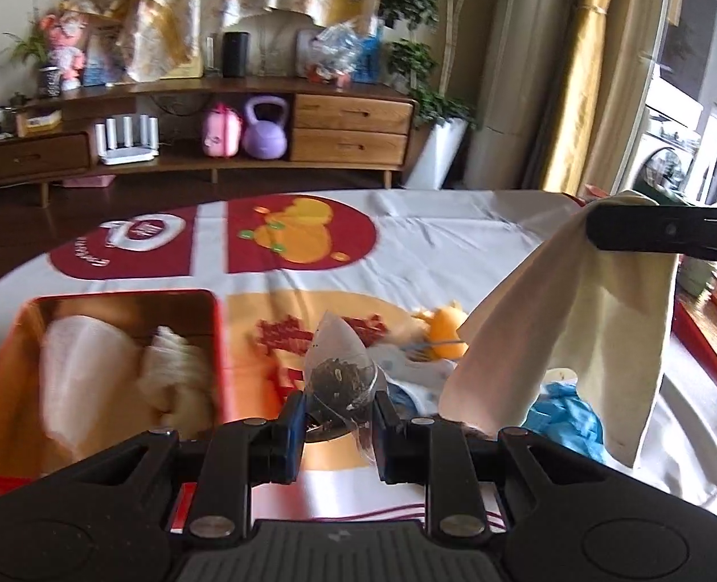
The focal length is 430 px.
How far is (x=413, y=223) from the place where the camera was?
64.1 cm

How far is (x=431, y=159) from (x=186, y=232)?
5.149 ft

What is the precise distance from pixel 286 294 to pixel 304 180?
4.741 ft

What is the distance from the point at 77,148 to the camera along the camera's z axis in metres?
1.371

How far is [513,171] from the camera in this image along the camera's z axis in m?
1.910

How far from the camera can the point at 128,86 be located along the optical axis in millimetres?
1454

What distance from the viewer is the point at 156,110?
1649 mm

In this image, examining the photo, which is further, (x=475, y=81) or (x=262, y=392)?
(x=475, y=81)

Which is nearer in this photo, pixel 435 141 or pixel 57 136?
pixel 57 136

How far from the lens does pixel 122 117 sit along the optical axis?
4.895ft

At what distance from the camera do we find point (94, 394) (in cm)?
27.9

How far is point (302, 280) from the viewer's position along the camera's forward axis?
18.93 inches

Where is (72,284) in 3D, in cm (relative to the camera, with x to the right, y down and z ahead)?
(-32.7, -1.0, 41.1)

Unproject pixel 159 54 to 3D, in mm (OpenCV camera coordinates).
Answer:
(-822, -1007, 1456)

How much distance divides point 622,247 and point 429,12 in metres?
1.860

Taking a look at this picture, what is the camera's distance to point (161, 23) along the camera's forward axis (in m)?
1.368

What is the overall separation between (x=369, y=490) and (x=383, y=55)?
1.946m

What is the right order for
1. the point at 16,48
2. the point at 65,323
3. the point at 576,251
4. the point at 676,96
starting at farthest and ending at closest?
the point at 676,96 > the point at 16,48 > the point at 65,323 > the point at 576,251

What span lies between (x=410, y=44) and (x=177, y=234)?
1643 millimetres

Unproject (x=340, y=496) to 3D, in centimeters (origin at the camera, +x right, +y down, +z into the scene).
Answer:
(-1.2, 14.4, 27.4)

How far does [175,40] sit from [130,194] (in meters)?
0.697

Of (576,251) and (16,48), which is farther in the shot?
(16,48)

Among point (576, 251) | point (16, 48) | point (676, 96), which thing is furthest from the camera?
point (676, 96)
